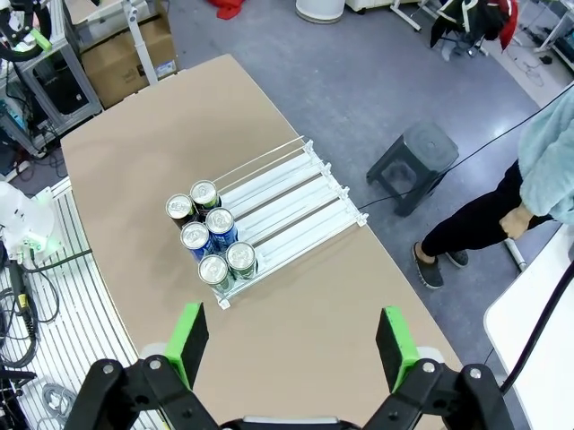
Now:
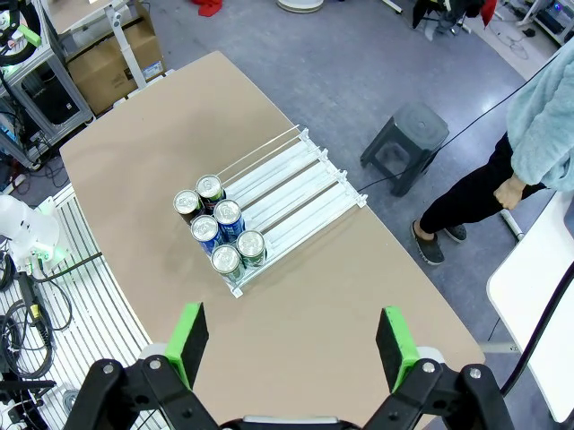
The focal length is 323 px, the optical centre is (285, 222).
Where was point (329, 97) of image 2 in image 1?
[340, 110]
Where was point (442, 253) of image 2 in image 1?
[442, 277]
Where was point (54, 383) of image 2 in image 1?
[34, 375]
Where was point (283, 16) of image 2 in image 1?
[301, 25]
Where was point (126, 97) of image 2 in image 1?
[136, 93]
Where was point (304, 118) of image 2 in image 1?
[313, 130]
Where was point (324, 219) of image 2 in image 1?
[321, 235]
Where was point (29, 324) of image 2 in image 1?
[15, 313]
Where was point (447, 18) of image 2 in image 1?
[465, 39]
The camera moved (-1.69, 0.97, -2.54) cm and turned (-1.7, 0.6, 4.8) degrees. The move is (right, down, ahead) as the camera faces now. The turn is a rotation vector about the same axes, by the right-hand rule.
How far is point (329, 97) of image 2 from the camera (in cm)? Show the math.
Match in image 1: (340, 110)
Lens distortion: too large to triangulate
Depth by eye ~ 196.4 cm
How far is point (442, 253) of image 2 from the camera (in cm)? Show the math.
Match in image 1: (442, 277)
Lens distortion: too large to triangulate
Depth by eye ~ 170.3 cm
